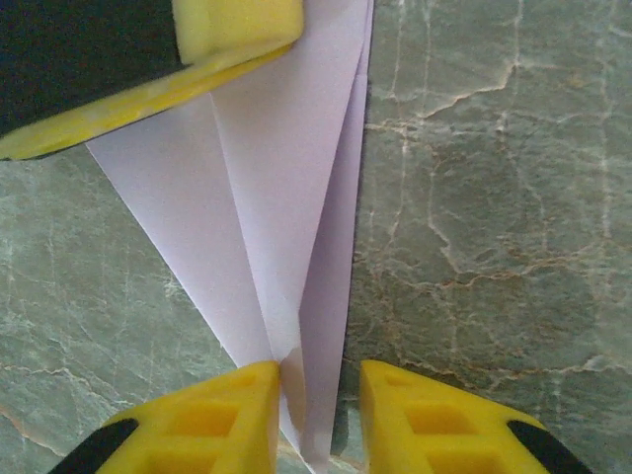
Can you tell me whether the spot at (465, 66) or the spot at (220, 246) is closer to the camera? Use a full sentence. Between the spot at (465, 66) and the spot at (220, 246), the lens is nearest to the spot at (465, 66).
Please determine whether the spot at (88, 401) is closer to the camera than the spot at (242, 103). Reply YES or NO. NO
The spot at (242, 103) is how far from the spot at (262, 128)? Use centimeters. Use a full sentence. The spot at (242, 103) lies at a distance from the spot at (262, 128) of about 0.8 cm.
